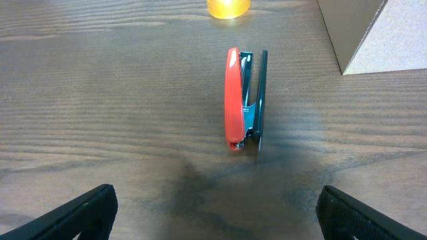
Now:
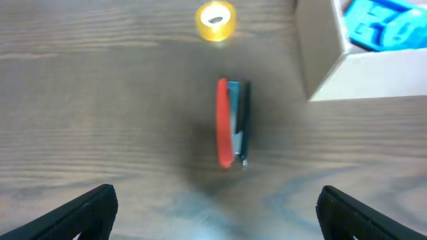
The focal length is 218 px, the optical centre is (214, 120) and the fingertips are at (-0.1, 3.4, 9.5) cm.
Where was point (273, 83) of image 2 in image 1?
[294, 56]
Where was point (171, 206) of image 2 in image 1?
[162, 198]
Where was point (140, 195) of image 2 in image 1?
[122, 183]
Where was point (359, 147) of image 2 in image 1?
[411, 128]
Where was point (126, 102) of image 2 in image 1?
[122, 78]
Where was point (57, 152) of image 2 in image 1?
[33, 131]
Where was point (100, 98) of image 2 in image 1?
[94, 75]
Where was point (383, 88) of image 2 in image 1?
out of view
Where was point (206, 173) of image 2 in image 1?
[210, 157]
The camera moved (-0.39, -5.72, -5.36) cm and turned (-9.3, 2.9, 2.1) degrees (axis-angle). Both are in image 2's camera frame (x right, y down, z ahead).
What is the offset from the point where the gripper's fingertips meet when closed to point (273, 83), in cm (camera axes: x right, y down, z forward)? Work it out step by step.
Match in image 1: (294, 56)
Lens distortion: small
Corrected for the turn = (294, 56) rotated by (9.3, -2.9, -2.1) degrees = (283, 14)
Shift in y = 14 - 83 = -69 px
Pixels from centre = 14 - 120 = -106 px
Depth = (focal length * move down - pixels from centre * move ahead) / shift = (218 * (-5.72) - (-106) * (-5.36)) / (-69) = (-1246.96 - 568.16) / (-69) = -1815.12 / (-69) = 26.3 cm
Right of the camera = (x - centre x) * depth / focal length = (273 - 214) * 26.3 / 218 = 7.1 cm
Down from the camera = (y - centre y) * depth / focal length = (83 - 120) * 26.3 / 218 = -4.5 cm
From the fingertips = (right, down, depth) - fingertips = (7.1, -4.5, 26.3) - (-0.1, 3.4, 9.5) = (7.2, -7.9, 16.8) cm
Between the fingers? no
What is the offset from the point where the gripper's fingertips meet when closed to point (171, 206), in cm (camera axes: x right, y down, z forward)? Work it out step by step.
Match in image 1: (162, 198)
Lens distortion: small
Corrected for the turn = (162, 198) rotated by (9.3, -2.9, -2.1) degrees = (155, 163)
Shift in y = 163 - 206 = -43 px
Pixels from centre = 163 - 120 = 43 px
Depth = (focal length * move down - pixels from centre * move ahead) / shift = (218 * (-5.72) - 43 * (-5.36)) / (-43) = (-1246.96 - (-230.48)) / (-43) = -1016.48 / (-43) = 23.6 cm
Right of the camera = (x - centre x) * depth / focal length = (171 - 214) * 23.6 / 218 = -4.7 cm
Down from the camera = (y - centre y) * depth / focal length = (206 - 120) * 23.6 / 218 = 9.3 cm
From the fingertips = (right, down, depth) - fingertips = (-4.7, 9.3, 23.6) - (-0.1, 3.4, 9.5) = (-4.6, 5.9, 14.1) cm
Between the fingers? no
